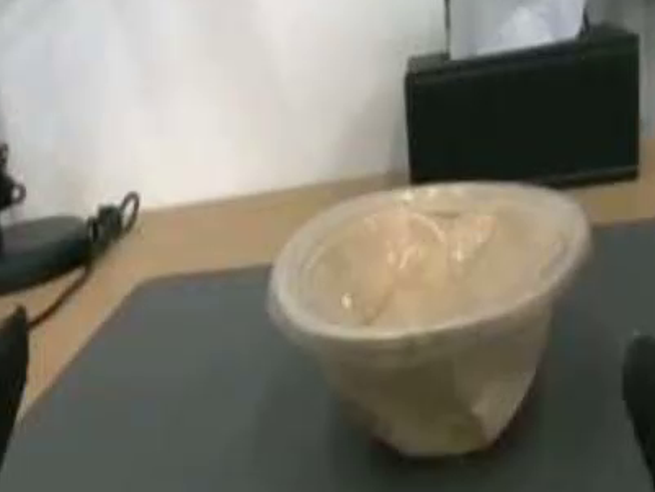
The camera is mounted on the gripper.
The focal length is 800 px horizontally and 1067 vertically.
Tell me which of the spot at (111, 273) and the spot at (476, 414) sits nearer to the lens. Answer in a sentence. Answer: The spot at (476, 414) is in front.
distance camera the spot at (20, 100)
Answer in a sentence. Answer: It's roughly 92.7 cm from the lens.
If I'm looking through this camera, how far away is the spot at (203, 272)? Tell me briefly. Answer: Maybe 68.3 cm.
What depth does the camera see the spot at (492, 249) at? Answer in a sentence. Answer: It's about 46.0 cm away.
